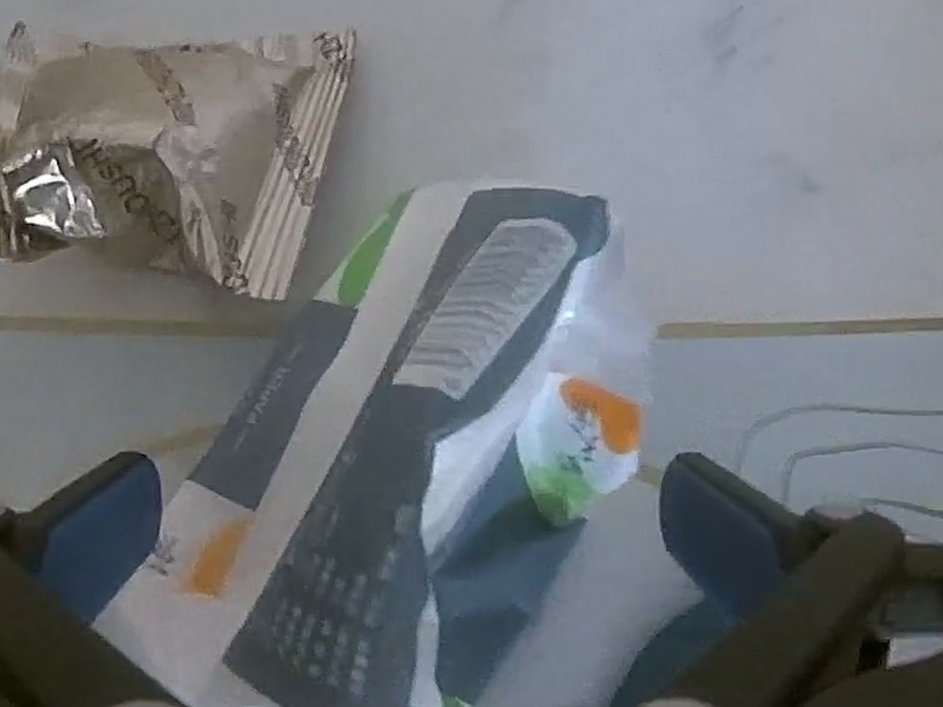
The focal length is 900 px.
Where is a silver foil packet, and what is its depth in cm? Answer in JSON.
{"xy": [168, 157], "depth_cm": 19.0}
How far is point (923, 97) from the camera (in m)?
0.23
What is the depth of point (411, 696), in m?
0.11
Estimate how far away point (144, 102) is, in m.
0.20
